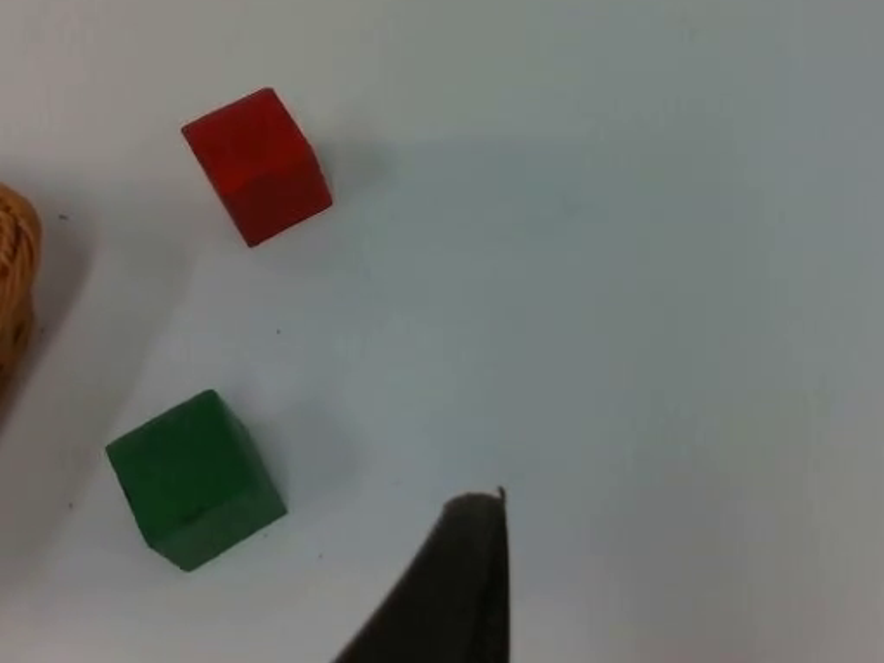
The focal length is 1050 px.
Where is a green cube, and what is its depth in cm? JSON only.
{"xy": [194, 478], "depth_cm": 43.0}
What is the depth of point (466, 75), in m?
0.593
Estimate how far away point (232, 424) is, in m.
0.445
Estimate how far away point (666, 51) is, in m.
0.599
